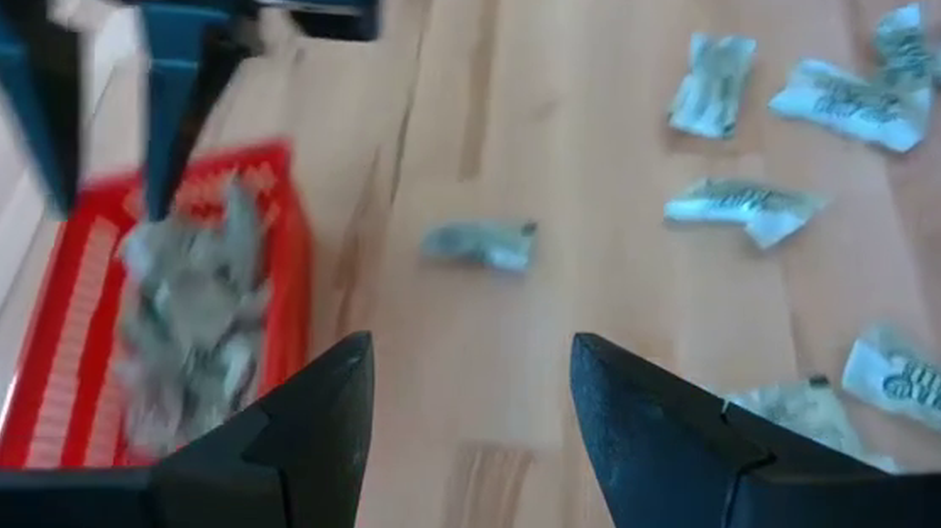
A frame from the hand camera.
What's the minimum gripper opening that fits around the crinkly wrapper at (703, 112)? roughly 2.7 cm
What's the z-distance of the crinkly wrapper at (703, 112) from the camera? roughly 25.8 cm
